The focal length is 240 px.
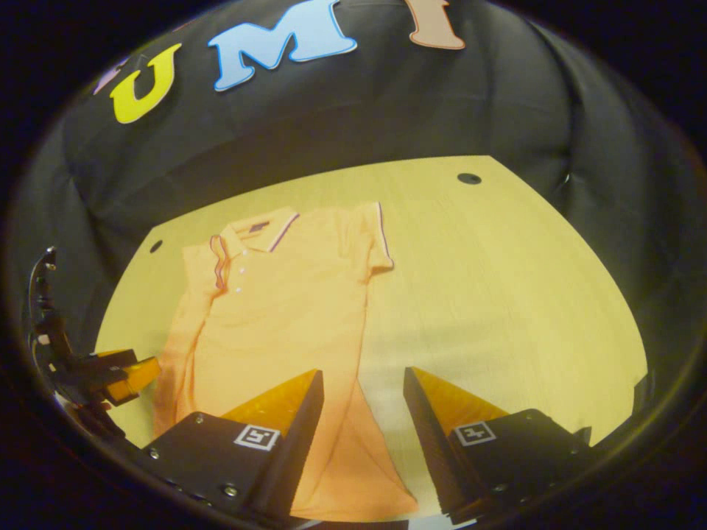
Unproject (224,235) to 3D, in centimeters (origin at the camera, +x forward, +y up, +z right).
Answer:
(46.6, 7.6, -28.5)

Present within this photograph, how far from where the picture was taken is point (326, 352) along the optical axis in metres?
0.246

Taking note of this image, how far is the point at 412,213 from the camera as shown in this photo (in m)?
0.417

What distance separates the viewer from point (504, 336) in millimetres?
216

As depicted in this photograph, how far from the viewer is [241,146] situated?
1.702 feet

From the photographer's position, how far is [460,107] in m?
0.456

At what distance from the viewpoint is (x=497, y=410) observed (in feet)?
0.243

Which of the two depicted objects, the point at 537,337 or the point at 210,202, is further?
the point at 210,202

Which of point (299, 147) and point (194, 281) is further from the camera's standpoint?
point (299, 147)

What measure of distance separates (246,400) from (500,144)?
0.870m

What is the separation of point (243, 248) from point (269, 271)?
0.113m

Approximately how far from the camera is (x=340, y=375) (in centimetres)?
22.4

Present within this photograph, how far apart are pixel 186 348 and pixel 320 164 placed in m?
0.586

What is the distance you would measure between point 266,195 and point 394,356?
56.1cm

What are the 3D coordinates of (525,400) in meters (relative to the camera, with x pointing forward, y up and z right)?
(0.155, -0.158, 0.176)

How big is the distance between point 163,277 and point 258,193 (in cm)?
37.1

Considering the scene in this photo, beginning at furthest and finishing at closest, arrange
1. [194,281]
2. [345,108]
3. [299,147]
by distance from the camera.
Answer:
[299,147], [345,108], [194,281]

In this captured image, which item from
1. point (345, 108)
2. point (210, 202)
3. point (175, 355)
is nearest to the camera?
point (175, 355)

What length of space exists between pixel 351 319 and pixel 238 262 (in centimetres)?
25.7

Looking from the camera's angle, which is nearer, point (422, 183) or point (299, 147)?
point (422, 183)

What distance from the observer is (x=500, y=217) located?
1.192 ft

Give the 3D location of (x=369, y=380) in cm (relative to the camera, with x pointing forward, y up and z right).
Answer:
(21.8, -13.5, 1.6)

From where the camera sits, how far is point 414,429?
169 mm
